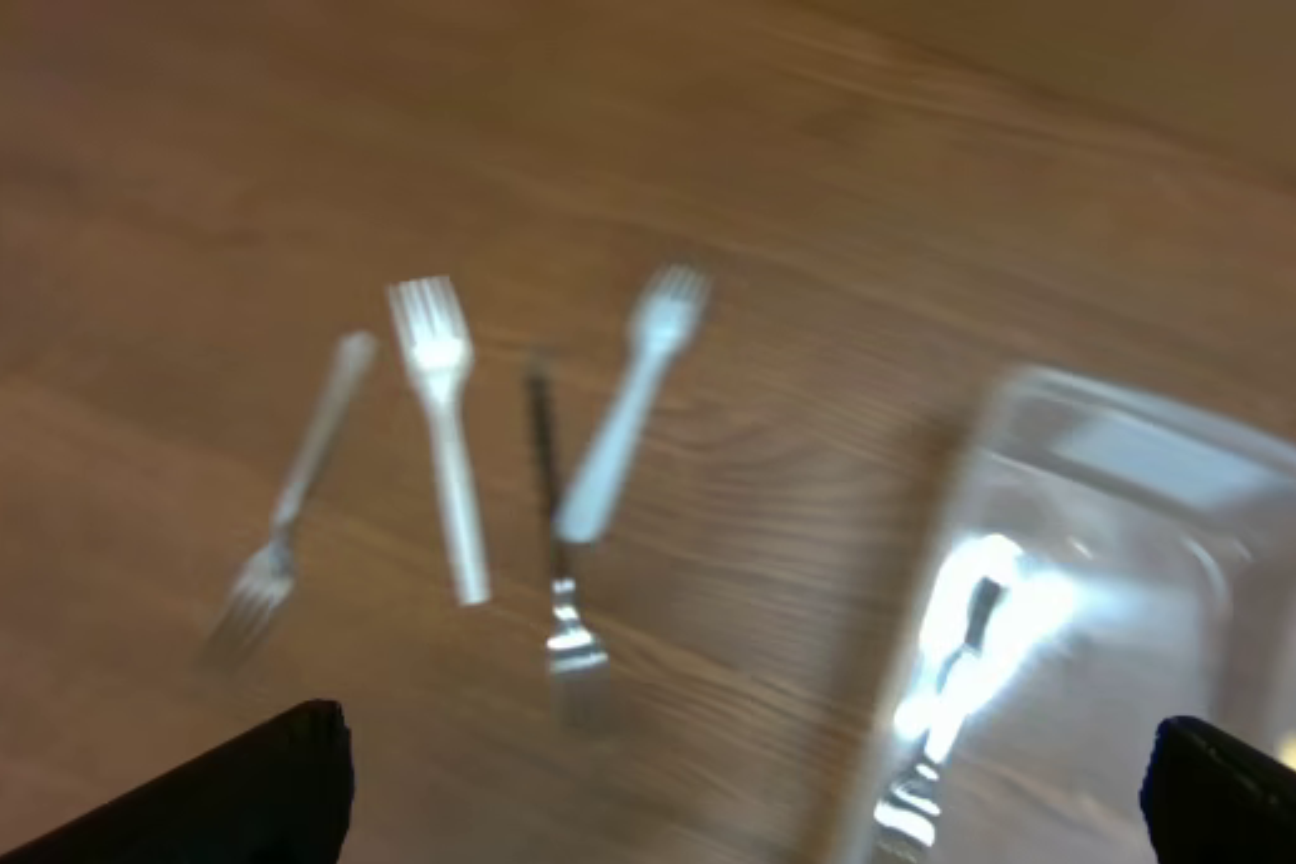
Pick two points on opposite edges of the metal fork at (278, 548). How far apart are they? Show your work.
Actual size ≈ 17.9 cm
Endpoints: (225, 667), (372, 339)
Size in pixels = √((372 - 225)² + (667 - 339)²) = 359 px
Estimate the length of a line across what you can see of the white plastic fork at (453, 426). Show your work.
Actual size ≈ 16.2 cm
Endpoints: (420, 281), (487, 569)
Size in pixels = √((487 - 420)² + (569 - 281)²) = 296 px
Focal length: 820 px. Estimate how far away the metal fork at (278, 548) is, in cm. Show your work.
Distance = focal length × actual size / size in pixels = 820 × 17.9 / 359 = 40.9 cm
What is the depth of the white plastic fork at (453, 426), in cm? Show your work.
Distance = focal length × actual size / size in pixels = 820 × 16.2 / 296 = 44.9 cm
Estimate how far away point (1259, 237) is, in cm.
46.7
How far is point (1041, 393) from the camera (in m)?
0.338
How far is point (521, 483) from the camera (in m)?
0.421
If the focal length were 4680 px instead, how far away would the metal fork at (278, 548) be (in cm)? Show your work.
Distance = focal length × actual size / size in pixels = 4680 × 17.9 / 359 = 233.3 cm
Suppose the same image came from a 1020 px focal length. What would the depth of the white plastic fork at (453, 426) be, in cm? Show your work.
Distance = focal length × actual size / size in pixels = 1020 × 16.2 / 296 = 55.8 cm
